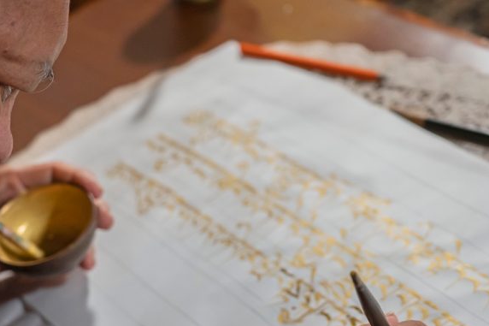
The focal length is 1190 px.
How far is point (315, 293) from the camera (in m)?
0.915
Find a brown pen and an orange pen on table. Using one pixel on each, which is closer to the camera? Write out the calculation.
Brown pen: at (370, 305), depth ≈ 78.8 cm
Orange pen on table: at (309, 62), depth ≈ 111.3 cm
Comparison: 78.8 < 111.3
Closer: brown pen
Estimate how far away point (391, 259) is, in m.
0.917
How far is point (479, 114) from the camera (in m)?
1.016
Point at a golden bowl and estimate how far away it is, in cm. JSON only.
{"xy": [47, 228], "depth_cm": 98.3}
